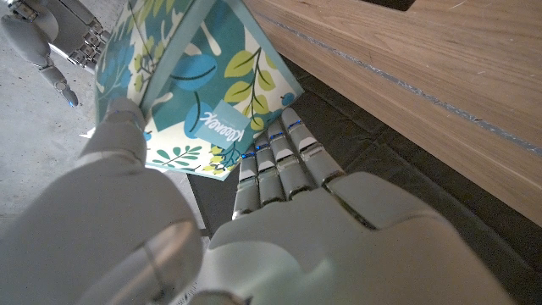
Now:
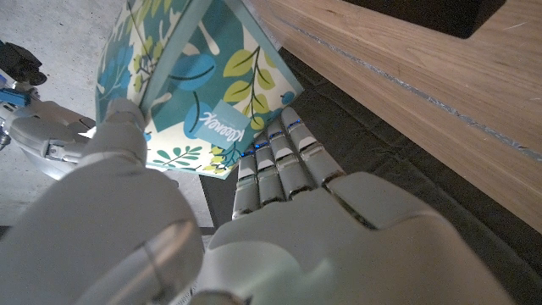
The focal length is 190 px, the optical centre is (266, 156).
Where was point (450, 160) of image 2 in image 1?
[423, 141]
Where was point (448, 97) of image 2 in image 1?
[413, 79]
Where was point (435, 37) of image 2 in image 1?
[396, 21]
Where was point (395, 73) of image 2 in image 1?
[367, 59]
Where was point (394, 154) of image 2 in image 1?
[373, 140]
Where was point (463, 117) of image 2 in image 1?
[428, 96]
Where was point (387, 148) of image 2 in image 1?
[367, 135]
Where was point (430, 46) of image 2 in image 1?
[393, 30]
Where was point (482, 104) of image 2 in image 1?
[441, 82]
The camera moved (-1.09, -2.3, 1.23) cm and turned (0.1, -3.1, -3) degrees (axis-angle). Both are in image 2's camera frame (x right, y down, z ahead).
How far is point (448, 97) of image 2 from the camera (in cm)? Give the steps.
Same point in image 1: (413, 79)
Lens distortion: small, but non-square pixels can throw off triangulation
Estimated depth ≈ 30.4 cm
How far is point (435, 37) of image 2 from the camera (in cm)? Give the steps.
Same point in image 1: (396, 21)
Lens distortion: small, but non-square pixels can throw off triangulation
Estimated depth ≈ 24.0 cm
